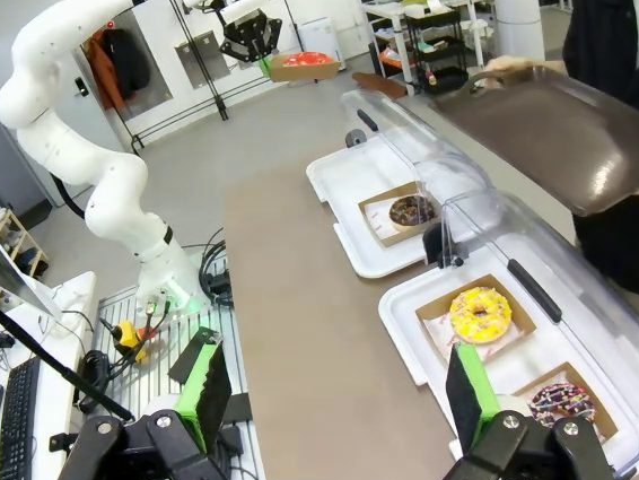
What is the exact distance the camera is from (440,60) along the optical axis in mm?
2950

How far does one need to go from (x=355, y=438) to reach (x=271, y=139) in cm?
279.4

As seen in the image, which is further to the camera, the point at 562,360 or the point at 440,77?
the point at 440,77

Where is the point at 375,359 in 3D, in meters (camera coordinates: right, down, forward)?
(0.087, 0.186, 0.619)

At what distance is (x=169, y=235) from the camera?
0.97 m

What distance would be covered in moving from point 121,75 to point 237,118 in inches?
48.17

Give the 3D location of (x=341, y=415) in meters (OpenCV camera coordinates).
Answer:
(0.032, 0.256, 0.568)

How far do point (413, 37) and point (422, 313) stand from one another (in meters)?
2.75

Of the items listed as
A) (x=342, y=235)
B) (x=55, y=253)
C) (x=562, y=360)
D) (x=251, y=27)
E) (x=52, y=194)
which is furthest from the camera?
(x=52, y=194)

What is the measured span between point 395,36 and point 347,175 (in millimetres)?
2430

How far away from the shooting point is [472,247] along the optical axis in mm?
683

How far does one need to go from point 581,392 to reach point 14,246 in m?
3.30

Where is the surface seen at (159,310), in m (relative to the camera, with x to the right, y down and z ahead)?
(-0.412, 0.180, 1.000)

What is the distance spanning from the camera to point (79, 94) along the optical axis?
125.90 inches

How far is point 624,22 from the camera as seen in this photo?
0.38m

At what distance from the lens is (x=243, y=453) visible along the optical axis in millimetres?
707

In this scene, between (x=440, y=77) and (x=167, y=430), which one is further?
(x=440, y=77)

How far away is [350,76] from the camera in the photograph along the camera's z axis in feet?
11.92

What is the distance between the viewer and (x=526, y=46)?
272.9 centimetres

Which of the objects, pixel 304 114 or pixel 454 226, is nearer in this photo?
pixel 454 226

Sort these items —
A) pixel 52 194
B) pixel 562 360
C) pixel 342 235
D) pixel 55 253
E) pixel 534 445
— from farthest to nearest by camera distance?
pixel 52 194 → pixel 55 253 → pixel 342 235 → pixel 562 360 → pixel 534 445

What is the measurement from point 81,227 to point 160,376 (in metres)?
2.74

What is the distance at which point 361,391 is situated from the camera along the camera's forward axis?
586 millimetres
